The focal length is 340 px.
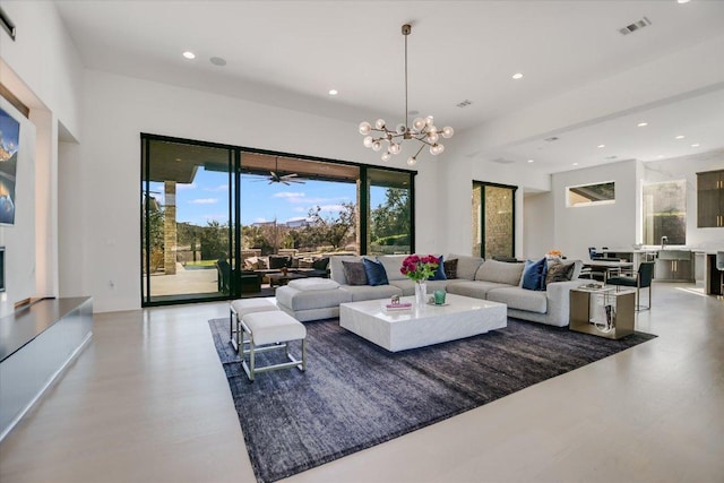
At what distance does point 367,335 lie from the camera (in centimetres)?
378

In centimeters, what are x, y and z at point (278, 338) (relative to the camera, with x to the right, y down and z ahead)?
(-71, 83, 292)

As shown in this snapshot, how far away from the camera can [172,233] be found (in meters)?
5.98

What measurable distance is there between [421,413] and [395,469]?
59 centimetres

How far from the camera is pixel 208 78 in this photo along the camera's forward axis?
5.46 meters

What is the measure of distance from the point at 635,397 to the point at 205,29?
564 cm

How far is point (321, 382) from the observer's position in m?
2.80

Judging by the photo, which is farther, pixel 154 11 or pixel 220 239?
pixel 220 239

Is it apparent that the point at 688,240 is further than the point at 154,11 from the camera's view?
Yes

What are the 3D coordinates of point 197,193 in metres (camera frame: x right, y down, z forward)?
(-2.97, -0.86, 6.18)

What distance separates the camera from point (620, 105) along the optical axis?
5160mm

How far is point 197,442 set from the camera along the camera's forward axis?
6.53 feet

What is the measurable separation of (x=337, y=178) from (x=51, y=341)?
6.91m

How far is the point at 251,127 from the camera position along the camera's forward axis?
6465 millimetres

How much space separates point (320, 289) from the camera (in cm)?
486

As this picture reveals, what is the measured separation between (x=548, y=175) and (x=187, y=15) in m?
11.4

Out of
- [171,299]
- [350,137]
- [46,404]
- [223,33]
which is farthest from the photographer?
[350,137]

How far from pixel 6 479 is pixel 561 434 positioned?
295cm

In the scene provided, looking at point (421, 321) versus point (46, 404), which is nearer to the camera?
point (46, 404)

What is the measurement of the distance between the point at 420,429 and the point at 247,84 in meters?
5.62

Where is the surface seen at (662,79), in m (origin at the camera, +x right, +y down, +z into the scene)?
(4.13, -2.23, 4.72)

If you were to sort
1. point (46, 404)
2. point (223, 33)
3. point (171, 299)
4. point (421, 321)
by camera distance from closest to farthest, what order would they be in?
point (46, 404) < point (421, 321) < point (223, 33) < point (171, 299)

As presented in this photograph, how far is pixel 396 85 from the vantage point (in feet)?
18.7
